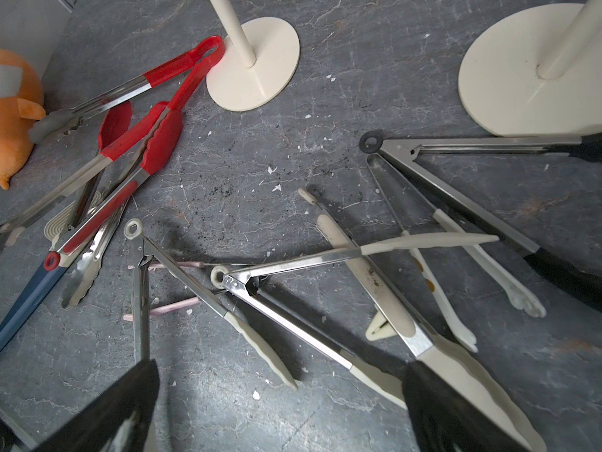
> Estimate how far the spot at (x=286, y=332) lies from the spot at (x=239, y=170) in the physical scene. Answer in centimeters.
18.4 cm
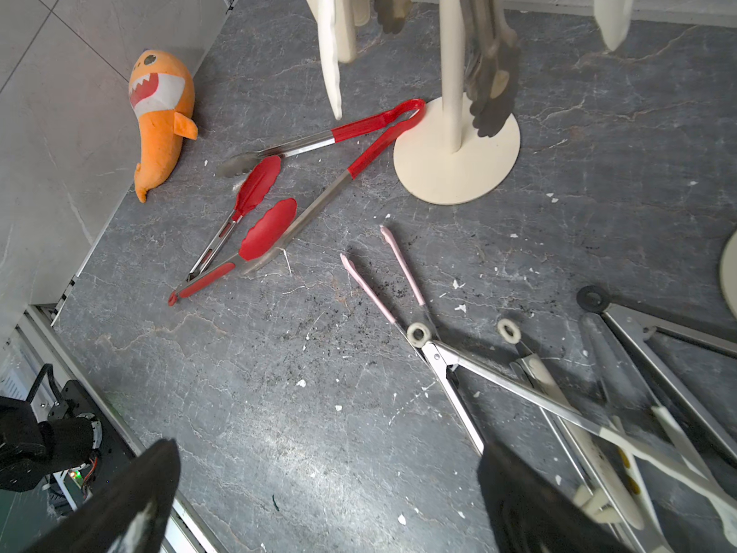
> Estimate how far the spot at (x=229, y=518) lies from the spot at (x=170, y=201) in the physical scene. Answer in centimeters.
44.3 cm
